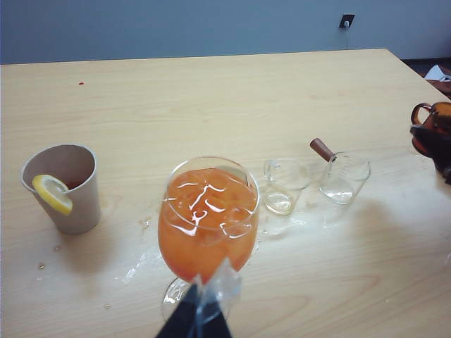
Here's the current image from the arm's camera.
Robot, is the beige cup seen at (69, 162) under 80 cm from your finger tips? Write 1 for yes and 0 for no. 1
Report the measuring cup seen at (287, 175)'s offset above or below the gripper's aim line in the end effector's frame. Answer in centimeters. 17.9 cm down
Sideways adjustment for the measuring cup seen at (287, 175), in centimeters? 9.5 cm right
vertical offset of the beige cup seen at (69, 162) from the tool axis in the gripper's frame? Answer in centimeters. 9.9 cm down
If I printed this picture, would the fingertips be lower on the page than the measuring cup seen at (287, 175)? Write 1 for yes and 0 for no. 1
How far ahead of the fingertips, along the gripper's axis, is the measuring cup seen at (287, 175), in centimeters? 38.3 cm
